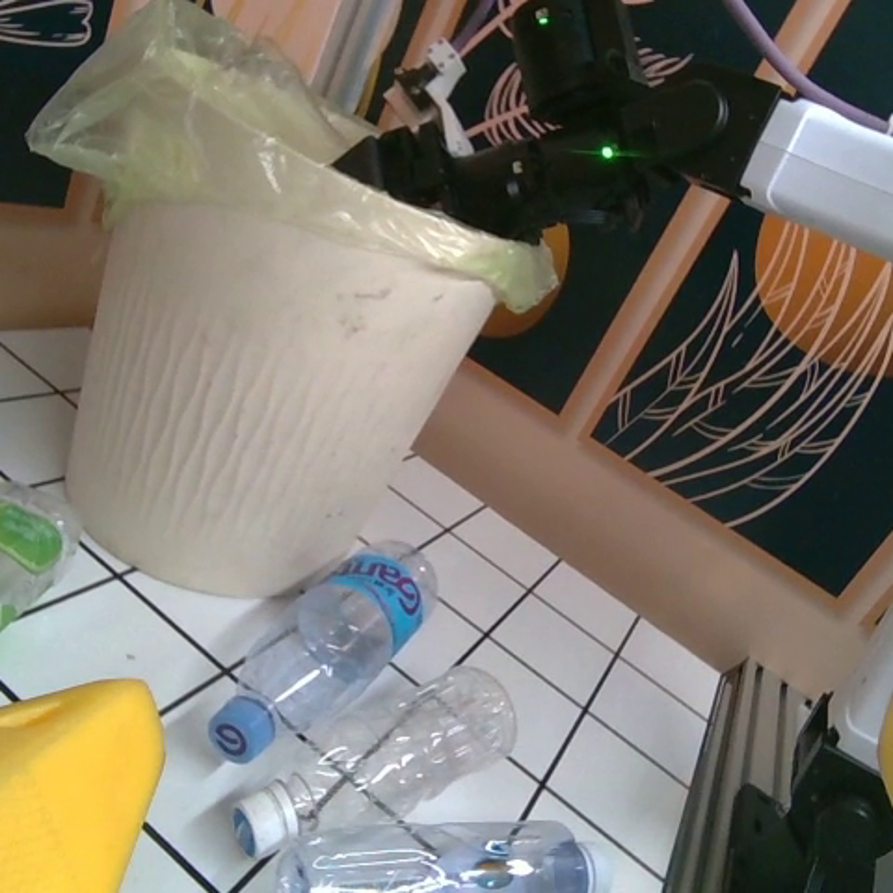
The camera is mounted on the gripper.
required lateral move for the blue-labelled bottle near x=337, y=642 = Left
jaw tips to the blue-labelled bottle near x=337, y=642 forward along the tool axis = 28.1 centimetres
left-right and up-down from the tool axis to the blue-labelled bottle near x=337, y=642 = Left by 10.9 centimetres; down by 23.3 centimetres
